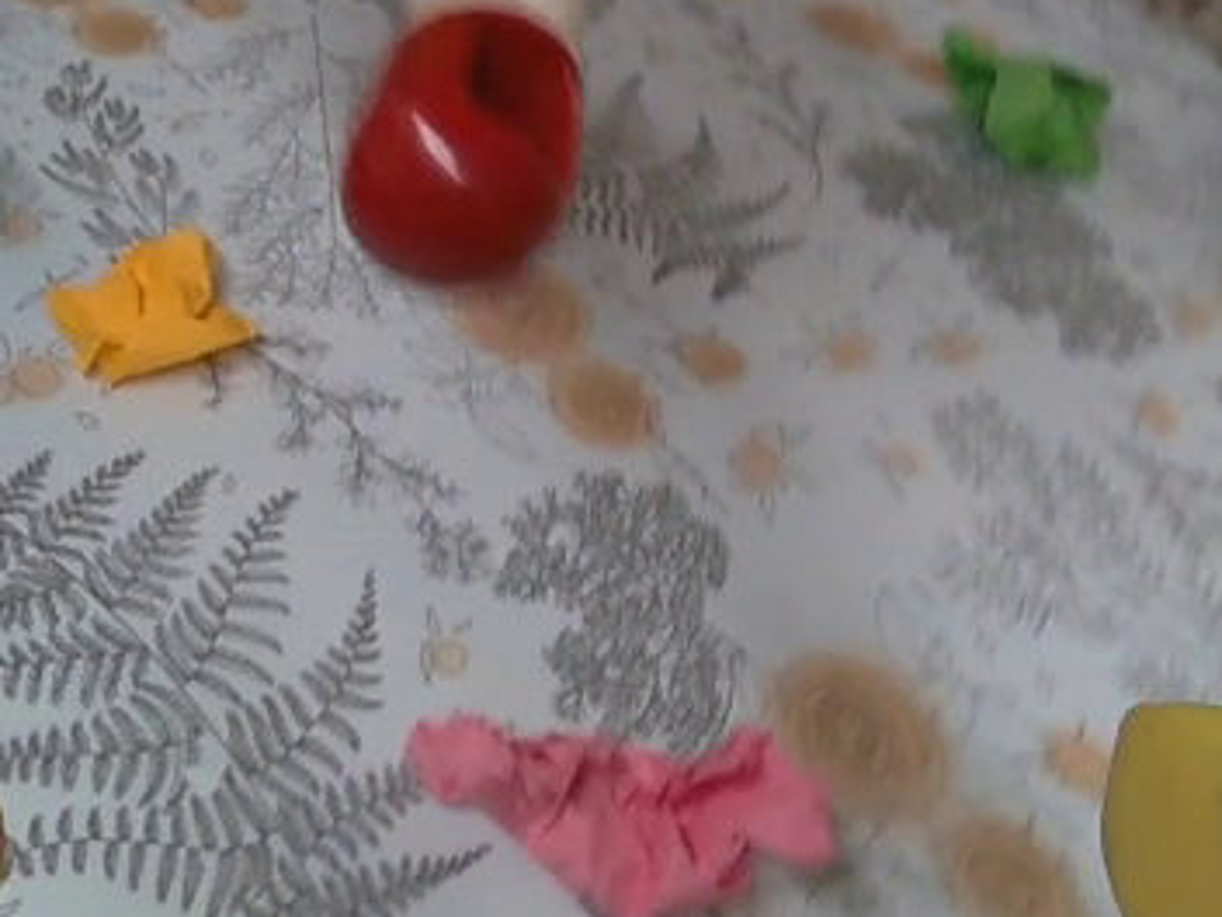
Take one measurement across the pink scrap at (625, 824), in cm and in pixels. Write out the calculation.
Physical size ≈ 6.4 cm
Endpoints: (490, 818), (834, 835)
Size in pixels = √((834 − 490)² + (835 − 818)²) = 344 px
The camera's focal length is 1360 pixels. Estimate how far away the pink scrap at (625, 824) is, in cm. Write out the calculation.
Depth = focal length × physical size ÷ size in pixels = 1360 × 6.4 ÷ 344 = 25.3 cm
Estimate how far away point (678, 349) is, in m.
0.385
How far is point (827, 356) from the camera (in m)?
0.396
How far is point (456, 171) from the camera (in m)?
0.131
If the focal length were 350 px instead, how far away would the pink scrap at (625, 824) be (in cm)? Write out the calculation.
Depth = focal length × physical size ÷ size in pixels = 350 × 6.4 ÷ 344 = 6.5 cm
